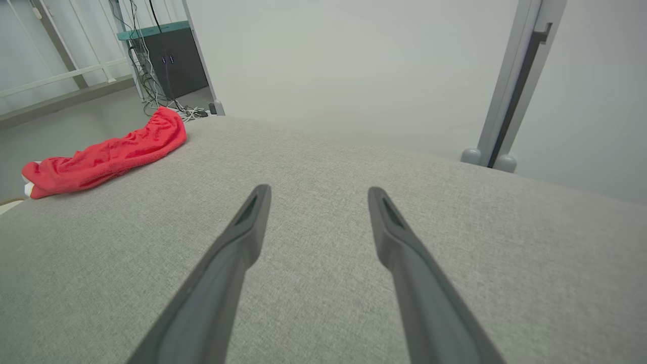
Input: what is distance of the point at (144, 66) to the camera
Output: 177.5 cm.
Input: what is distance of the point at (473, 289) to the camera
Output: 17.6 cm.
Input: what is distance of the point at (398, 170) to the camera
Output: 31.6 cm.
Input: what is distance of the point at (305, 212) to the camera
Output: 25.8 cm.
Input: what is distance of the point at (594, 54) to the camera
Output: 37.6 cm.
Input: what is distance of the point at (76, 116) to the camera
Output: 176.7 cm.
